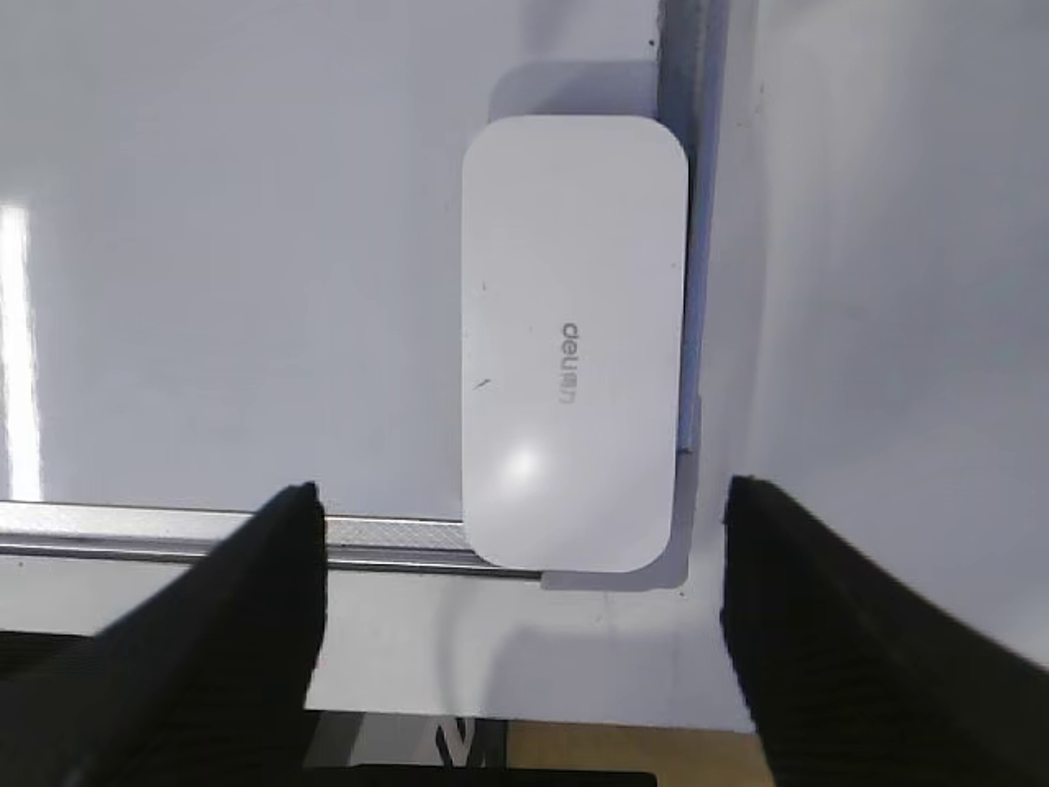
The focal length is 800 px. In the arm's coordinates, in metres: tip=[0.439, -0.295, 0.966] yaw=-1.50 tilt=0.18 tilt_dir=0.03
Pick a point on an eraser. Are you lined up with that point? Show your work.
Eraser: at (571, 345)
Spot straight below the gripper: (510, 363)
Error right in the image ≈ 0.017 m
Error up in the image ≈ 0.006 m
Image right, in the arm's axes = (cos(yaw), sin(yaw)) = (cos(-1.50), sin(-1.50)) = (0.071, -0.997)
Image up, in the arm's axes = (-sin(yaw), cos(yaw)) = (0.997, 0.071)
Move = error right * image right + error up * image up = 0.017 * (0.071, -0.997) + 0.006 * (0.997, 0.071) = (0.007, -0.017) m
New position = tip + move = (0.439, -0.295) + (0.007, -0.017) = (0.446, -0.312) m
Distance to move = sqrt(0.007^2 + (-0.017)^2) = 0.018 m
Lined up (within 0.02 m)? 0.018 < 0.02, so yes
